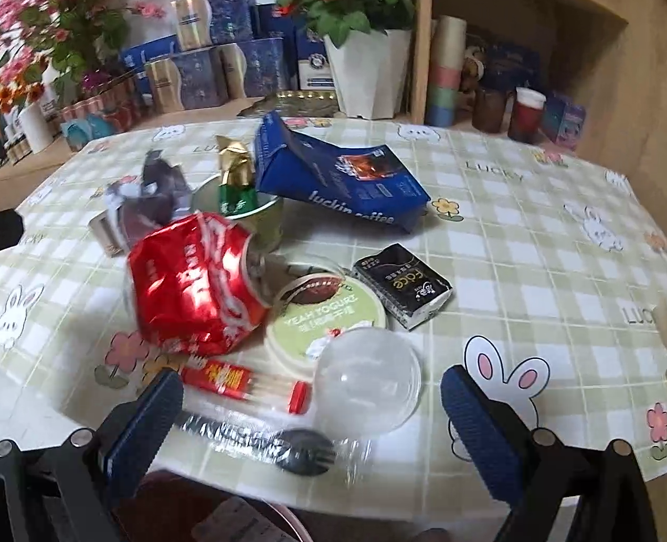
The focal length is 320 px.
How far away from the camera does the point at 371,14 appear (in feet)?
1.35

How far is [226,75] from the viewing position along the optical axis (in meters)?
0.71

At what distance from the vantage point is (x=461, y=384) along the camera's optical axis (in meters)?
0.10

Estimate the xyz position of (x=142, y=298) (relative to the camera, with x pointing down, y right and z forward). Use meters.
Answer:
(0.017, -0.124, 0.185)

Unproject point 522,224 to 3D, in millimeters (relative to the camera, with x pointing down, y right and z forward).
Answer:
(-54, 216, 321)

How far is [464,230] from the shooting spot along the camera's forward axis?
311 mm

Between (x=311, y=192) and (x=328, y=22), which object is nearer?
(x=311, y=192)

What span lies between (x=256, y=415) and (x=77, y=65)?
1196mm

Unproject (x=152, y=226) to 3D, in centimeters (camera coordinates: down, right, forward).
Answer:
(-3.4, -13.5, 21.5)

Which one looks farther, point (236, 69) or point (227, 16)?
point (236, 69)

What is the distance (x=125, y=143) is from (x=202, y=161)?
0.937 ft

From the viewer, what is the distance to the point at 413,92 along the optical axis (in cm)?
55.0

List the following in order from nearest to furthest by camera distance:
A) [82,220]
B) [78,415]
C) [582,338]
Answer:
[78,415]
[582,338]
[82,220]

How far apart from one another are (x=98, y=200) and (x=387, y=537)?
0.78 m

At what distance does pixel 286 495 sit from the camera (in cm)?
15.0

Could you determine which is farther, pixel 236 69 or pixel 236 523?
pixel 236 69

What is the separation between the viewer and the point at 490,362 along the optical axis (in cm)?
20.8

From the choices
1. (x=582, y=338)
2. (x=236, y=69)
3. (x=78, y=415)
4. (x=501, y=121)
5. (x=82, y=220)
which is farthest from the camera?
(x=236, y=69)

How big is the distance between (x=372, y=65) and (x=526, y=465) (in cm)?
60.7

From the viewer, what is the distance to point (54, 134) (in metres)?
0.84

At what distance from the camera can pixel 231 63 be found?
0.68m

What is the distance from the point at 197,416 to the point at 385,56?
1.954 feet

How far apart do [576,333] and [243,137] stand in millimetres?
519
